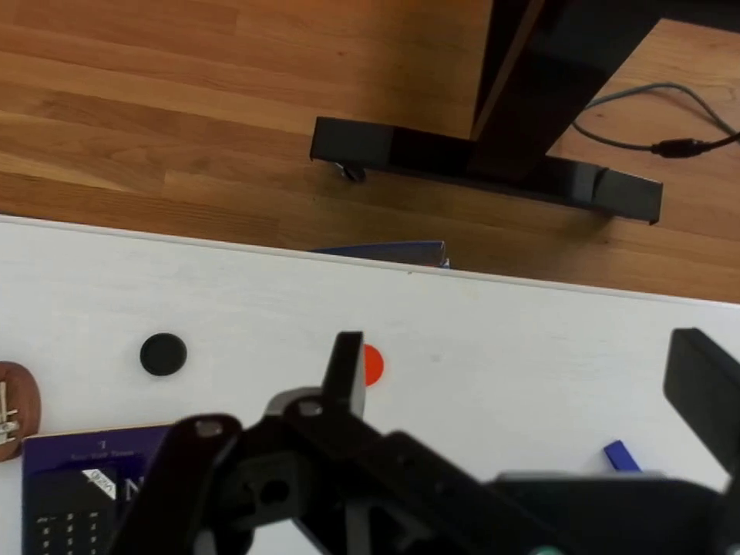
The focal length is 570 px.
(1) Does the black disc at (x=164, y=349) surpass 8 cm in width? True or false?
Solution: false
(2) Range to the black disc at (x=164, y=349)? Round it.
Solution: I'd say 42 cm.
